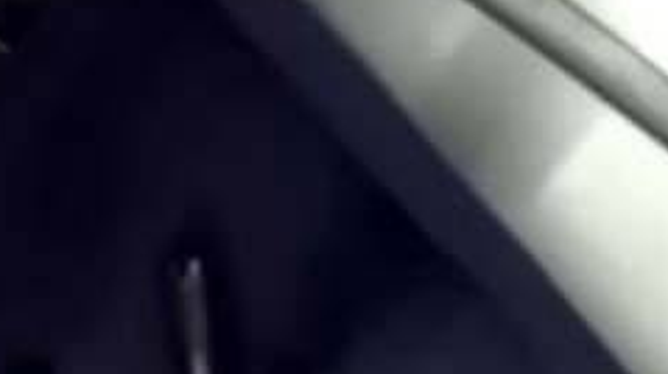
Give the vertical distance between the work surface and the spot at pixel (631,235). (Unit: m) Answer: It's 0.000 meters up.
